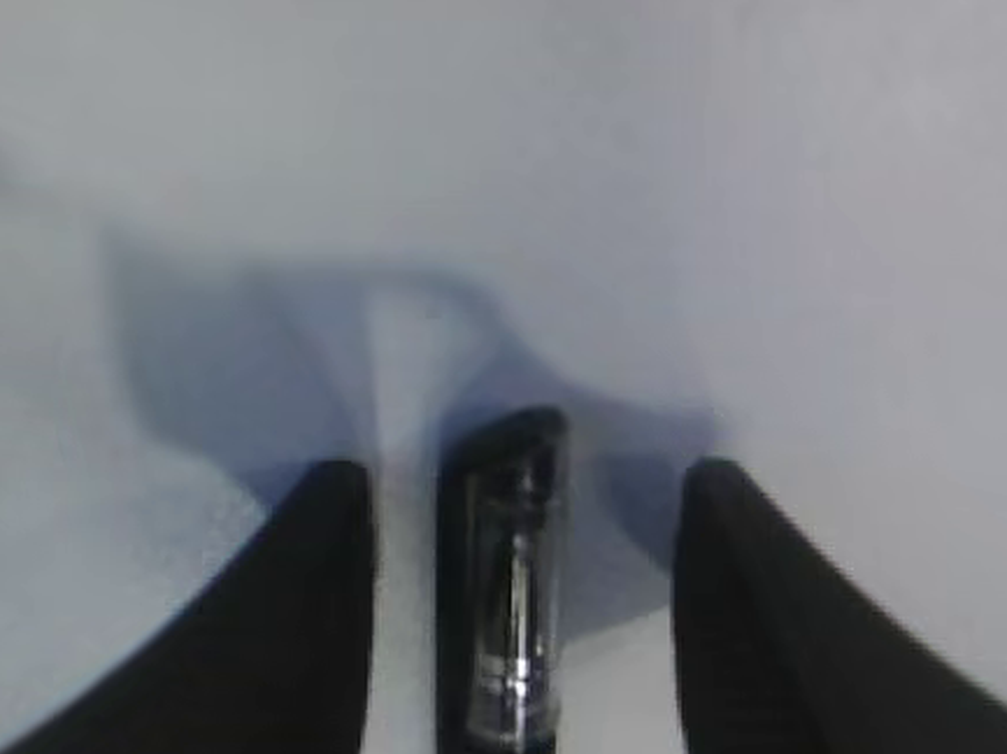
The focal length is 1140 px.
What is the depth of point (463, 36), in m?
0.099
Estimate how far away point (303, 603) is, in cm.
9.0
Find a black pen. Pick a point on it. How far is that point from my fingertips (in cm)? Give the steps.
Where the fingertips would meet: at (522, 544), depth ≈ 12.0 cm
Black pen: at (503, 485), depth ≈ 10.6 cm
Forward = object depth − fingertip depth = 10.6 − 12.0 = -1.4 cm
Right of the fingertips ≈ -0.2 cm
Down from the fingertips ≈ -0.9 cm
Straight-line distance = √(forward² + right² + down²) = √((-1.4)² + (-0.2)² + (-0.9)²) = 1.7 cm
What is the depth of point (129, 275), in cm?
10.3
